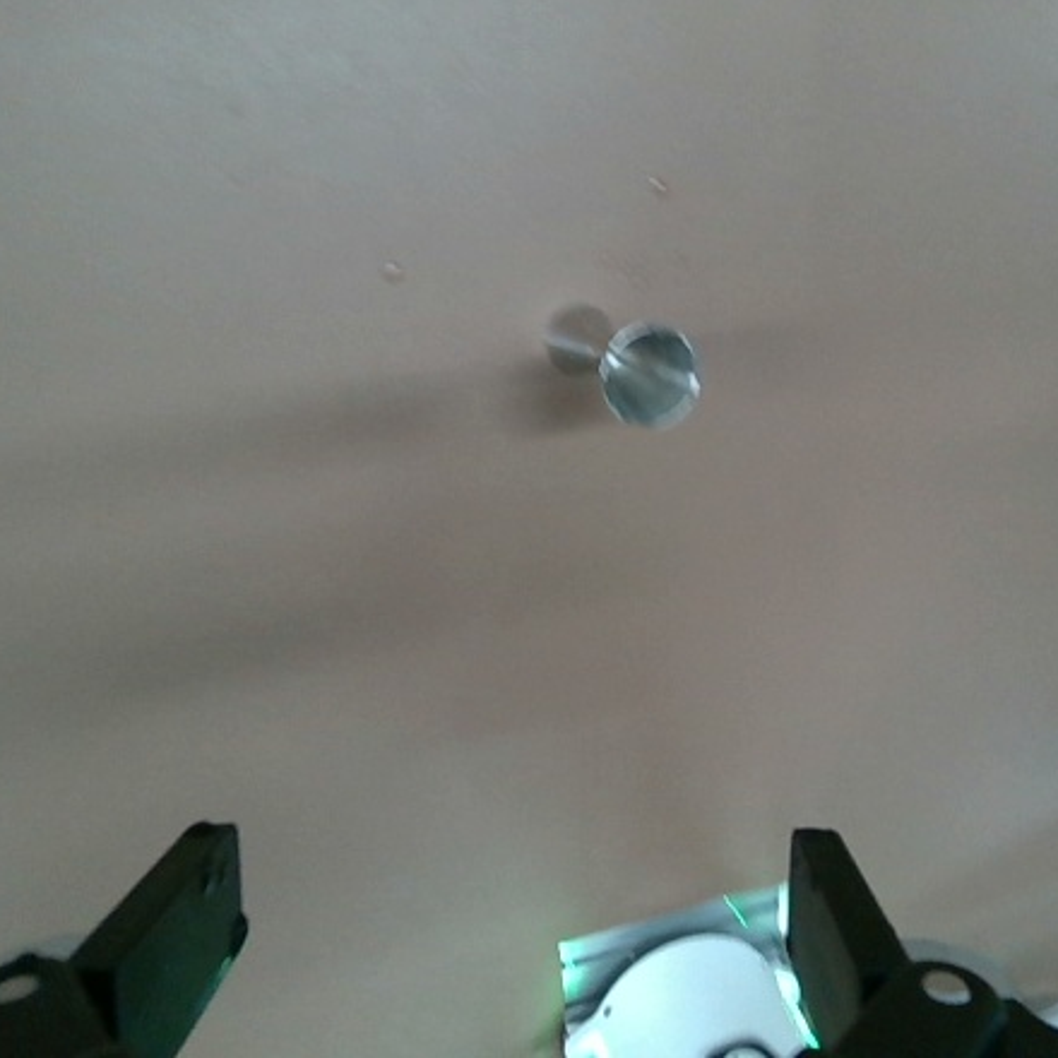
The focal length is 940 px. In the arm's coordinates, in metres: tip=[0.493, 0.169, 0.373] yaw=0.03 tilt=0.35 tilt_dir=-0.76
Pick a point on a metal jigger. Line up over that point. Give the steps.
Metal jigger: at (648, 361)
Going straight down, the gripper lands at: (382, 388)
Offset right in the picture ≈ 0.121 m
Offset up in the picture ≈ 0.023 m
Picture right, in the arm's axes = (cos(yaw), sin(yaw)) = (cos(0.03), sin(0.03)) = (1.000, 0.030)
Picture up, in the arm's axes = (-sin(yaw), cos(yaw)) = (-0.030, 1.000)
Move = offset right × picture right + offset up × picture up = 0.121 × (1.000, 0.030) + 0.023 × (-0.030, 1.000) = (0.120, 0.027) m
Target = tip + move = (0.493, 0.169) + (0.120, 0.027) = (0.613, 0.196) m
Length of the move = √(0.120² + 0.027²) = 0.123 m
Lined up already (within 0.02 m)? 0.123 ≥ 0.02, so no
